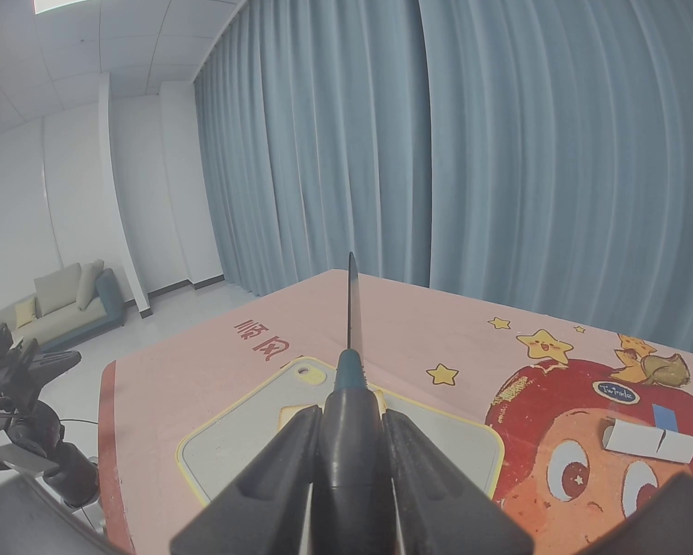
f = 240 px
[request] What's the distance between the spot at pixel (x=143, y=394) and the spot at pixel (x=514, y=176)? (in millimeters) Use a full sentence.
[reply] A straight line from the spot at pixel (x=143, y=394) to the spot at pixel (x=514, y=176) would be 1099 mm long.
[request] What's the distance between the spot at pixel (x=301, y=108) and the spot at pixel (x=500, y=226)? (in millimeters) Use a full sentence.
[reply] A straight line from the spot at pixel (x=301, y=108) to the spot at pixel (x=500, y=226) would be 1240 mm long.
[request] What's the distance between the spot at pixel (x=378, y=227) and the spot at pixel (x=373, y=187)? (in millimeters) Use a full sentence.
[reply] A straight line from the spot at pixel (x=378, y=227) to the spot at pixel (x=373, y=187) would be 190 mm long.
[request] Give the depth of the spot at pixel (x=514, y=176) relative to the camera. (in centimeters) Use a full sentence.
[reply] The spot at pixel (x=514, y=176) has a depth from the camera of 68.7 cm.
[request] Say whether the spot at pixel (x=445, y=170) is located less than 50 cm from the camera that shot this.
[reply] No
